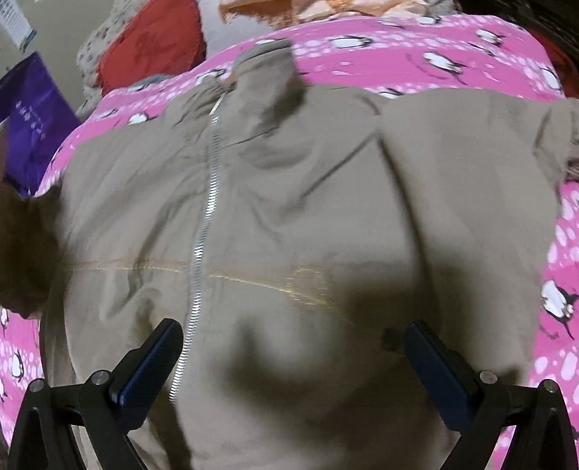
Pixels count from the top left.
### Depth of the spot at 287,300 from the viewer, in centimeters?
17.2 centimeters or so.

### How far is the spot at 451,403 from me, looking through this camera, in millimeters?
Close to 61 millimeters.

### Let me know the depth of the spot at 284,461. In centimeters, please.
Estimated at 12.1 centimeters.

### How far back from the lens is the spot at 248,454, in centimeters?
Depth: 12.6 centimeters.

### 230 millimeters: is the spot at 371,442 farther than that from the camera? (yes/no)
no

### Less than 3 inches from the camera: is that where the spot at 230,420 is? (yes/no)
no

